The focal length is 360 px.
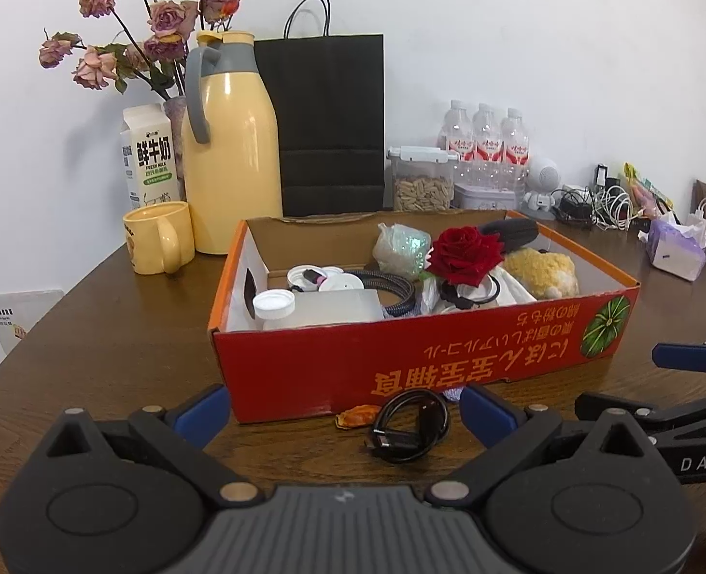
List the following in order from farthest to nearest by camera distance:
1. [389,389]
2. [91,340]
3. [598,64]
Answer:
1. [598,64]
2. [91,340]
3. [389,389]

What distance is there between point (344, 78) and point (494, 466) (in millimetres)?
584

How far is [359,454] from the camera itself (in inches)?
7.52

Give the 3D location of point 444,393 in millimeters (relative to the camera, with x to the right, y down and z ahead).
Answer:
(61, 70, 227)

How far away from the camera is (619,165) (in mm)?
701

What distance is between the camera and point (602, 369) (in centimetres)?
24.7

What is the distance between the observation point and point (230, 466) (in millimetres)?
180

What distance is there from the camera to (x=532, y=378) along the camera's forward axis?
0.24 metres

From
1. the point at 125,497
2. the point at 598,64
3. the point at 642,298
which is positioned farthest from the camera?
the point at 598,64

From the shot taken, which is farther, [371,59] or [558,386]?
[371,59]

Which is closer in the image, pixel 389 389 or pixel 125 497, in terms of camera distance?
pixel 125 497

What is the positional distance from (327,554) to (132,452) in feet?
0.21

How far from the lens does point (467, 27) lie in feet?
1.85

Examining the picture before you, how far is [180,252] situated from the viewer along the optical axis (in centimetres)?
43.1

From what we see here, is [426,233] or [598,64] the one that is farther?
[598,64]

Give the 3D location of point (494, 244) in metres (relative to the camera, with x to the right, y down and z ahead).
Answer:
(0.112, -0.034, 0.269)

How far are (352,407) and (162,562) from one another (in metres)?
0.19

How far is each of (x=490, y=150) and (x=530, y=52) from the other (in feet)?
0.88

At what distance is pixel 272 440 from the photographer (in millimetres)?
200

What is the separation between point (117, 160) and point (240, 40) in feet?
1.41

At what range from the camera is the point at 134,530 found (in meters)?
0.04

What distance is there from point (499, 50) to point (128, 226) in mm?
748

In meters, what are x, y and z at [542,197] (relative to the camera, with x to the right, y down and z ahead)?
(0.409, -0.195, 0.685)
